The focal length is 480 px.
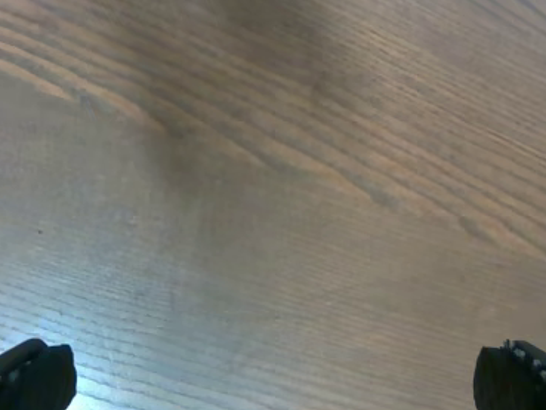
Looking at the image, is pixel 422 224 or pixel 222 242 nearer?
pixel 222 242

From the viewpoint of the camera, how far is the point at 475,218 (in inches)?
15.57

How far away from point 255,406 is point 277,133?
19.5cm

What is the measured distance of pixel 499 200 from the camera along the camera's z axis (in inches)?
15.86

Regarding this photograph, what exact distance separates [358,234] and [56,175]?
21.7 cm

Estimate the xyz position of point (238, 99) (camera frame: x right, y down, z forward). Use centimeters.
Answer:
(-2.5, -7.6, 34.8)

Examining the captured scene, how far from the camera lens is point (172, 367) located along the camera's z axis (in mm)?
325

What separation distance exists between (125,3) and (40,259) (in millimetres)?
182

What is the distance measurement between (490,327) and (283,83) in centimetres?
25.9

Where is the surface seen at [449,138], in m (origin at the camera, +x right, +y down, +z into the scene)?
(0.145, -0.055, 0.394)

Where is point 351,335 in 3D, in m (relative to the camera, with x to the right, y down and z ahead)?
(0.059, 0.097, 0.360)

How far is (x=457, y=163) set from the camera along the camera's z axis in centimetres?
39.4

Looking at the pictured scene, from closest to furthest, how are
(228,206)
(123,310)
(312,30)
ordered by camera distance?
(123,310) → (228,206) → (312,30)

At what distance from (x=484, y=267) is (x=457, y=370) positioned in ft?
0.284

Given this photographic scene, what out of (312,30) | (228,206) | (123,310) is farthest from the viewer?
(312,30)

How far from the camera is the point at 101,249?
31.7 centimetres

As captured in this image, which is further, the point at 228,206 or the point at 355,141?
the point at 355,141

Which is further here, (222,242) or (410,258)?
(410,258)

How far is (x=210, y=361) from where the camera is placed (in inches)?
13.07

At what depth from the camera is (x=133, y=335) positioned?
320 millimetres

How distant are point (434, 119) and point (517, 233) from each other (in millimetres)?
122

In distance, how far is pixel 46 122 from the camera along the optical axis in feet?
1.027

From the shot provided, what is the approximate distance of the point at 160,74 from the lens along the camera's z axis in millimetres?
334
